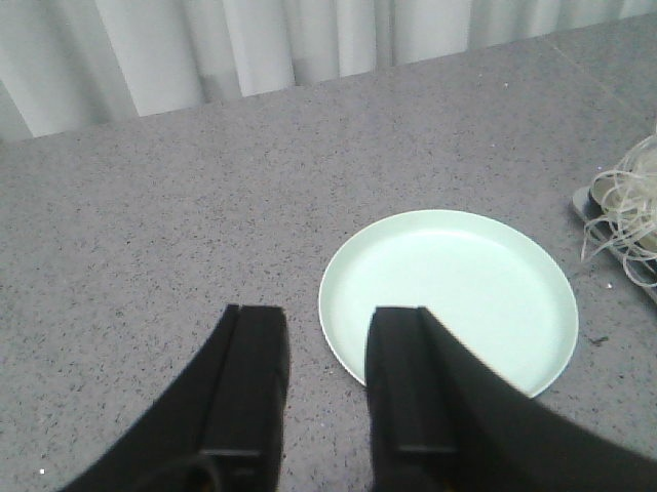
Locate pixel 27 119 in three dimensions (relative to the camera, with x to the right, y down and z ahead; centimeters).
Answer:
(-36.6, -12.6, 61.4)

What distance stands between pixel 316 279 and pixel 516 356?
162 millimetres

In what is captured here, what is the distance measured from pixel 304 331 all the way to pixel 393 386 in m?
0.30

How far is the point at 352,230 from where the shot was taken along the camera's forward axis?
0.46m

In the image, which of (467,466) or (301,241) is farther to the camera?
(301,241)

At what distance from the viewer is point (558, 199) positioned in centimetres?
45.8

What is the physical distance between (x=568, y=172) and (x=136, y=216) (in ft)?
1.38

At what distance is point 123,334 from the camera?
0.40m

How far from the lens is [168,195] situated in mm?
519

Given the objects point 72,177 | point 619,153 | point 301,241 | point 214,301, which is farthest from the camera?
point 72,177

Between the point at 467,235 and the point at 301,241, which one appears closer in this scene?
the point at 467,235

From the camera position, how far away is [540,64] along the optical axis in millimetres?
631

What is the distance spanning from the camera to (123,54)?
57.8cm

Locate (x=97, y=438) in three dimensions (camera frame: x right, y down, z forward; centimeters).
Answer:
(-15.6, 14.4, 34.0)

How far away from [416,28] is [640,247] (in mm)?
403

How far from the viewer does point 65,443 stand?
0.34 metres

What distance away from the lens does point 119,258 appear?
1.508ft

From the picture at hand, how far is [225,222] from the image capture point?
1.576ft

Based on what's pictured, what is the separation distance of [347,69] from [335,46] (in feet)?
0.10

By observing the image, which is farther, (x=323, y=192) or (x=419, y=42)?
(x=419, y=42)

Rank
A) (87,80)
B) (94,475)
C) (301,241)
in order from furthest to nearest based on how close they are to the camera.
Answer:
(87,80)
(301,241)
(94,475)

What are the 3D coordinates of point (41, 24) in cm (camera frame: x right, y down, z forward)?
(-32.0, -22.2, 56.4)

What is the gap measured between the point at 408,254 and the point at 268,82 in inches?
13.22
